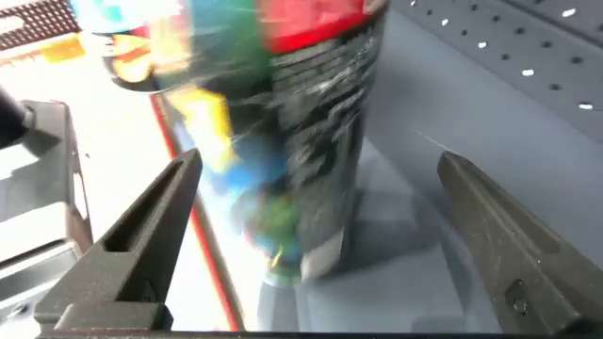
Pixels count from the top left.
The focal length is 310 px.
* **the spot at pixel x=519, y=17 range from camera (centimeters):** 26.7
* **depth at the spot at pixel x=479, y=109 (centimeters):** 27.4
* **depth of the spot at pixel x=382, y=201 (centimeters):** 21.6
* **the spot at pixel x=18, y=124 behind the spot at pixel x=566, y=15 (depth) (centimeters):** 18.9
* **3D distance between the spot at pixel x=18, y=124 and the spot at pixel x=406, y=93 (centimeters):** 51.1
* **viewer distance to the spot at pixel x=406, y=93 (centimeters):** 29.3
* **the spot at pixel x=476, y=99 camera depth (centimeters):** 28.3
